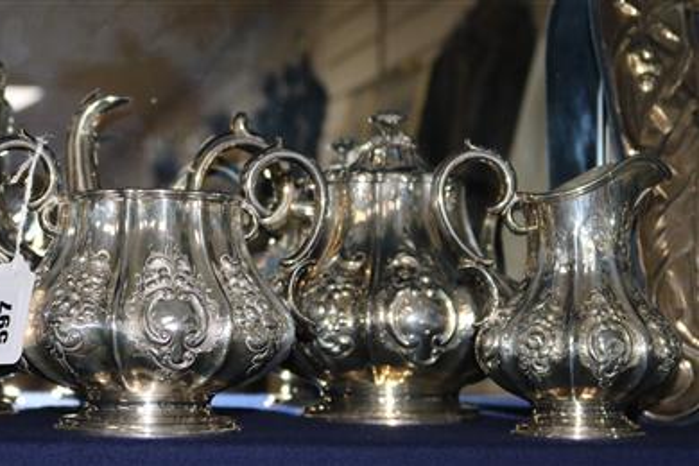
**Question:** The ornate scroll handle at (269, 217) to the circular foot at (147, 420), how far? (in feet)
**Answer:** roughly 0.6 feet

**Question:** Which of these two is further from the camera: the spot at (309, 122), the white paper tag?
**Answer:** the spot at (309, 122)

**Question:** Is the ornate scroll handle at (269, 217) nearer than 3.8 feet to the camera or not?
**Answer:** no

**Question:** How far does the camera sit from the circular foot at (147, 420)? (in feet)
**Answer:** roughly 4.9 feet

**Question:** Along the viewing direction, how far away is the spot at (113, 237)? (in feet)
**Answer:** roughly 4.9 feet

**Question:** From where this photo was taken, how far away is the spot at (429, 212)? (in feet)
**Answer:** roughly 5.4 feet

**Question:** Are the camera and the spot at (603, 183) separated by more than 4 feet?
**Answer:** yes

